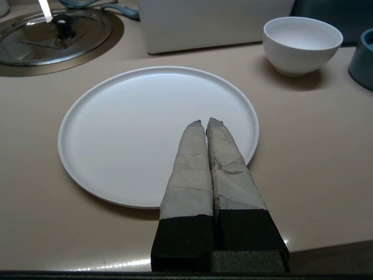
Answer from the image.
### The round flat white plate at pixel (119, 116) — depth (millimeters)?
That's 341 mm.

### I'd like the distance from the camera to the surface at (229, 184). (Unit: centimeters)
9.6 cm from the camera.

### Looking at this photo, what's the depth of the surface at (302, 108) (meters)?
I'd say 0.357 m.

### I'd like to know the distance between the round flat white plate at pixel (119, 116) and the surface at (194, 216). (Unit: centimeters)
My estimate is 28.1 cm.

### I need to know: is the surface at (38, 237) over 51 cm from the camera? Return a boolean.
false

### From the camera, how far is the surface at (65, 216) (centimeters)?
Its depth is about 24.8 cm.

